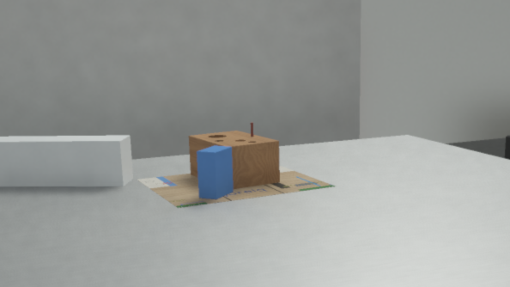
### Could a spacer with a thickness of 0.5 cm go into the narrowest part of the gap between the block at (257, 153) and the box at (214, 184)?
Yes

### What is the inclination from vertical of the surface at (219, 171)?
Roughly 0 deg

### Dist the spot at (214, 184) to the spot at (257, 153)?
Roughly 11.2 cm

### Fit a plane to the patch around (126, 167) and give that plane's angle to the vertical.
Roughly 0 deg

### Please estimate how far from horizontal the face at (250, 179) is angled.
Roughly 90 deg

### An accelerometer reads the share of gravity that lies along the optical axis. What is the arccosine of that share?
Roughly 81 deg

